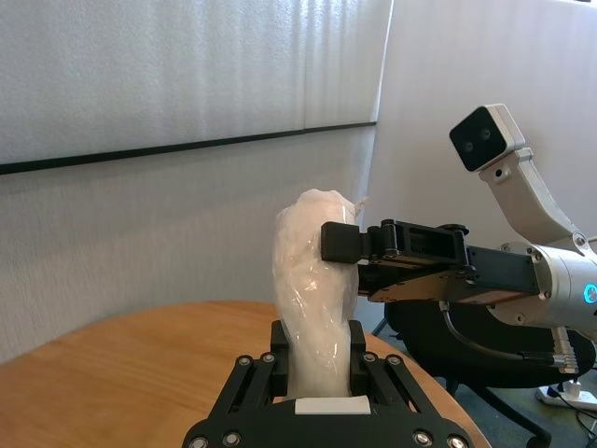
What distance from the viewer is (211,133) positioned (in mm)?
643

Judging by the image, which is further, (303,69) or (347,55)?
(347,55)

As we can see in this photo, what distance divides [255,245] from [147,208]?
306mm

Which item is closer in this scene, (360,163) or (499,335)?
(499,335)

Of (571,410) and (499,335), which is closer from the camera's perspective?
(499,335)

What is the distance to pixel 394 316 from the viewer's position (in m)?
1.151

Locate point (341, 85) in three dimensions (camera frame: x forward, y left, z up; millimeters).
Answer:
(991, -129, 386)

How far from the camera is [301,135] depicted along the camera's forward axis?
0.898 meters

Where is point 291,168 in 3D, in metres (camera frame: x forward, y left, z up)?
(0.899, 0.007, 0.145)

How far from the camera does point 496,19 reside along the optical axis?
102.3 centimetres

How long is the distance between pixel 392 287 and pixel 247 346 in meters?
0.322

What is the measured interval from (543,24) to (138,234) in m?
1.152

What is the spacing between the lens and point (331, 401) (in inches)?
4.42

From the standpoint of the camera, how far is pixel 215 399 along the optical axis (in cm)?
41.1

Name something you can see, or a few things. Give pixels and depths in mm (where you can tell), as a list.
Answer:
- sandbag [312,279]: 168 mm
- dark office chair [448,342]

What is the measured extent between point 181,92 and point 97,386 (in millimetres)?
430

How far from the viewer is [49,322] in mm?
498

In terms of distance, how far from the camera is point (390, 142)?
123.8cm
